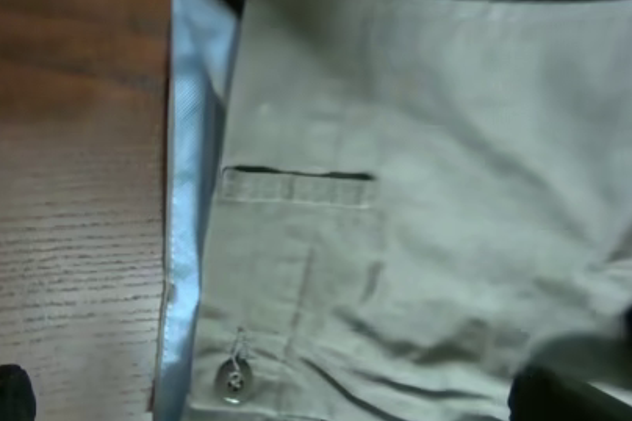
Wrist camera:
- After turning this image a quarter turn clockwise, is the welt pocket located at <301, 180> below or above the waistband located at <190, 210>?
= below
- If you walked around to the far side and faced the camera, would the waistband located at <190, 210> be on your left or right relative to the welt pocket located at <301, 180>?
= right
